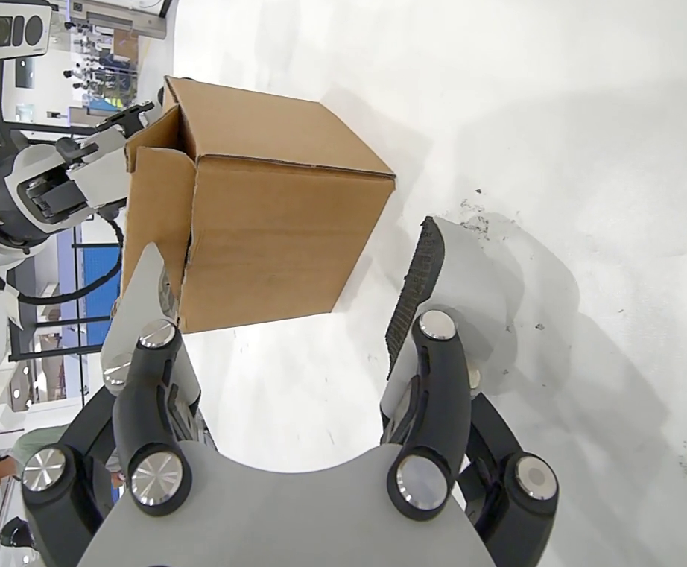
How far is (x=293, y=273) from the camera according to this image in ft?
0.509

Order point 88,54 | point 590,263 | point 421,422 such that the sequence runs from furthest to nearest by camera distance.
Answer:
point 88,54, point 590,263, point 421,422

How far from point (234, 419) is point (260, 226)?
11.33 inches

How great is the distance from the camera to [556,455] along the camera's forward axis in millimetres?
105

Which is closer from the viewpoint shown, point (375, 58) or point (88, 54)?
point (375, 58)

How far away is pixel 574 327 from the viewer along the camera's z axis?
0.319 ft

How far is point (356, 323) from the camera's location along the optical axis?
178 millimetres

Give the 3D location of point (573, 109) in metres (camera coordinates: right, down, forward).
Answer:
(0.057, -0.043, 0.089)

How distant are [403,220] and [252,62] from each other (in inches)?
8.23

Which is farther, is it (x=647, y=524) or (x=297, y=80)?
(x=297, y=80)

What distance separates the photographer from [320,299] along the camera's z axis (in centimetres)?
18.0

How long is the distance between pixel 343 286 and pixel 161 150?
10.6cm

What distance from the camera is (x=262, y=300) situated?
0.160m

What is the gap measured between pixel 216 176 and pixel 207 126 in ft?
0.073

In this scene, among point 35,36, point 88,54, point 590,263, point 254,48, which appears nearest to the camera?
point 590,263

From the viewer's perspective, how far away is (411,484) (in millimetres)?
62

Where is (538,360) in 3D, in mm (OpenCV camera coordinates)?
(52, 21, 106)

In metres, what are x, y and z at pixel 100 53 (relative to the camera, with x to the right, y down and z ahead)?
(-2.830, -2.637, 3.519)

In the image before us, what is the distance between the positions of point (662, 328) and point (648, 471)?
0.106 ft

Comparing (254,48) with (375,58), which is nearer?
(375,58)

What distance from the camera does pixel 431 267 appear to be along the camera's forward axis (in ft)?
0.338

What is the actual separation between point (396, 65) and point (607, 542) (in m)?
0.161

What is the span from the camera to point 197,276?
0.438 ft
